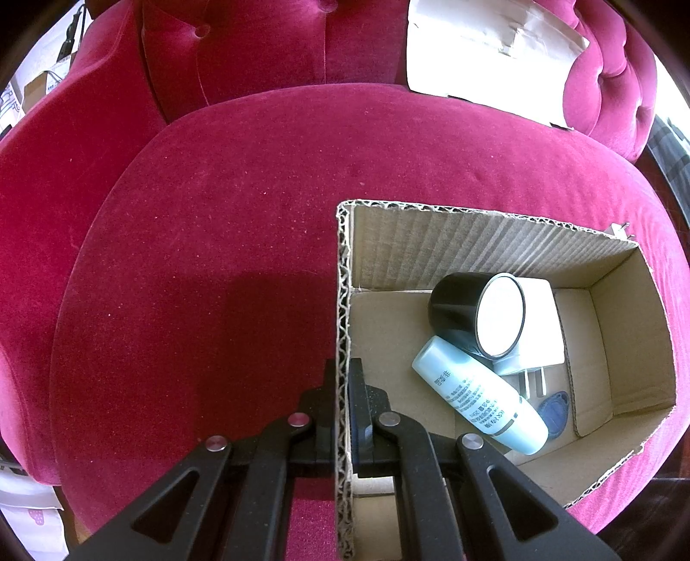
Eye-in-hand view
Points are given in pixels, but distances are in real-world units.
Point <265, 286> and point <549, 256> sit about 16.1 cm from each other.
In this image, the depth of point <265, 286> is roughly 14.8 cm.
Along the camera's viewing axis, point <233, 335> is 13.6 cm out.
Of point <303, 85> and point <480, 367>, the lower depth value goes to point <480, 367>.
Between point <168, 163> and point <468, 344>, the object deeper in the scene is point <168, 163>.
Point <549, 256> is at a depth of 11.0 cm.
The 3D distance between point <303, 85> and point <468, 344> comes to 38.8 cm.
